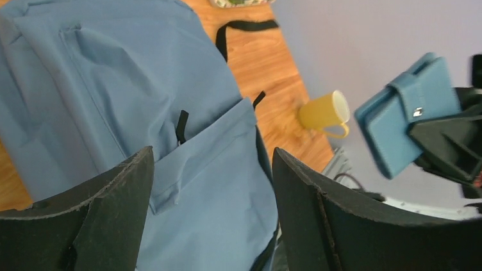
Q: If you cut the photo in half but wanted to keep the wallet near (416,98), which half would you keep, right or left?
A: Right.
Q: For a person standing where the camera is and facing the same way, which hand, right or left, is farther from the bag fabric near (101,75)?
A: Right.
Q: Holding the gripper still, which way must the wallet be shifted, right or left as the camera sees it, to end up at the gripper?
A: Left.
